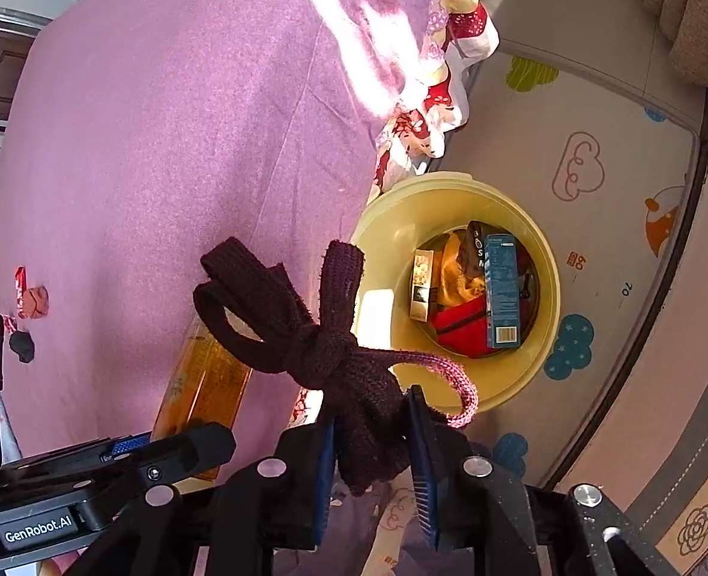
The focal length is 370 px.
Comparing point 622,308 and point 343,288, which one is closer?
point 343,288

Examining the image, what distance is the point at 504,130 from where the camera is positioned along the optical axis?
0.60 metres

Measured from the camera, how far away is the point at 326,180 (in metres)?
0.34

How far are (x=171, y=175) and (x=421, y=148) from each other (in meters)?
0.38

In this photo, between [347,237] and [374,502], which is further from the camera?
[374,502]

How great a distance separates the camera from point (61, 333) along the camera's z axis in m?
0.41

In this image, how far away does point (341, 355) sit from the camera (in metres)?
0.11

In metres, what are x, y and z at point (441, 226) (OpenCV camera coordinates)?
(0.147, -0.104, 0.603)

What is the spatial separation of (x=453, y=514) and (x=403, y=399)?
49mm

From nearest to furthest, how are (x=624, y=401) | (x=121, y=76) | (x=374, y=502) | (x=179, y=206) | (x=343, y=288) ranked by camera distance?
(x=343, y=288), (x=179, y=206), (x=121, y=76), (x=624, y=401), (x=374, y=502)

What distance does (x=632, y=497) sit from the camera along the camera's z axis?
0.24 meters

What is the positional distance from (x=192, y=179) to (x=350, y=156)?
0.523 ft

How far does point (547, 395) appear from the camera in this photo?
58.0 centimetres

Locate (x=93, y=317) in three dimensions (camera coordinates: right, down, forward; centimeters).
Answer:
(-28.5, 2.8, 32.8)

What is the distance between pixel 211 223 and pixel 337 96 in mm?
154

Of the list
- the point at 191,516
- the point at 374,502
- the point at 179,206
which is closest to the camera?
the point at 191,516

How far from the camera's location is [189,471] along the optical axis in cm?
12.0

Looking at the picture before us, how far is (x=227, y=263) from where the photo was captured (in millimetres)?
124

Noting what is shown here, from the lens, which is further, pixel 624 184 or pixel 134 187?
pixel 624 184

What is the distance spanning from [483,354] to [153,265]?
51.6cm

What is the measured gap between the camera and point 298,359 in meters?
0.12

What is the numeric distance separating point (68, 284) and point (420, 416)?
48.8 centimetres

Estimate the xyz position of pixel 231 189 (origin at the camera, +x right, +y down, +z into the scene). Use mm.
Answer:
(-94, -75, 263)
